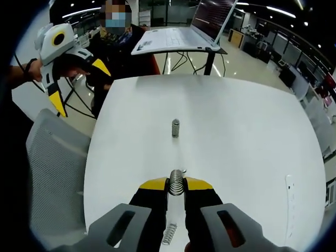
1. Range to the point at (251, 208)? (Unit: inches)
Close to 6.2 in.
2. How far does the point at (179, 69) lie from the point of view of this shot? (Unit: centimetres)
186.2 cm.
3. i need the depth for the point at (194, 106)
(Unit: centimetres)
32.5 cm.
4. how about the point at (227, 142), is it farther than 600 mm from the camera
no
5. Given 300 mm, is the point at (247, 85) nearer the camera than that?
no
